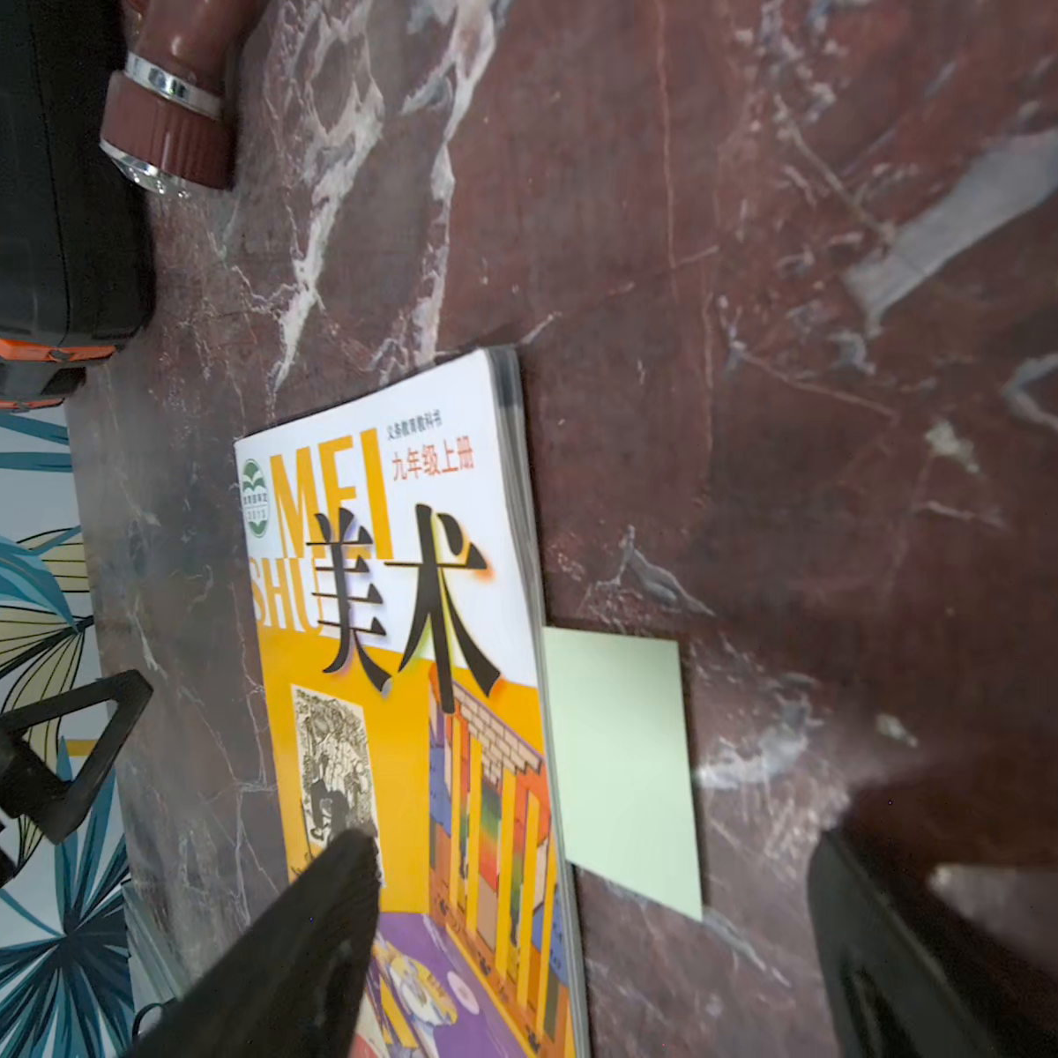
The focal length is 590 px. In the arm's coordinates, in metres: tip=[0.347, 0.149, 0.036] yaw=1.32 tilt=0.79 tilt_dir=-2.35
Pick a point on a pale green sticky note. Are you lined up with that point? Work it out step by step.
Pale green sticky note: at (614, 677)
Where the gripper would land if it went straight down: (689, 788)
Offset right in the image ~ -0.018 m
Offset up in the image ~ 0.017 m
Image right, in the arm's axes = (cos(yaw), sin(yaw)) = (cos(1.32), sin(1.32)) = (0.248, 0.969)
Image up, in the arm's axes = (-sin(yaw), cos(yaw)) = (-0.969, 0.248)
Move = offset right * image right + offset up * image up = -0.018 * (0.248, 0.969) + 0.017 * (-0.969, 0.248) = (-0.021, -0.013) m
Goal = tip + move = (0.347, 0.149) + (-0.021, -0.013) = (0.326, 0.136) m
Length of the move = sqrt((-0.021)**2 + (-0.013)**2) = 0.025 m
Lined up (within 0.02 m)? 0.025 >= 0.02, so no
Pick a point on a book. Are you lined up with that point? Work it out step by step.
Book: at (385, 490)
Where the gripper would land if it went straight down: (689, 788)
Offset right in the image ~ -0.103 m
Offset up in the image ~ 0.050 m
Image right, in the arm's axes = (cos(yaw), sin(yaw)) = (cos(1.32), sin(1.32)) = (0.248, 0.969)
Image up, in the arm's axes = (-sin(yaw), cos(yaw)) = (-0.969, 0.248)
Move = offset right * image right + offset up * image up = -0.103 * (0.248, 0.969) + 0.050 * (-0.969, 0.248) = (-0.074, -0.087) m
Goal = tip + move = (0.347, 0.149) + (-0.074, -0.087) = (0.273, 0.062) m
Length of the move = sqrt((-0.074)**2 + (-0.087)**2) = 0.114 m
Lined up (within 0.02 m)? 0.114 >= 0.02, so no
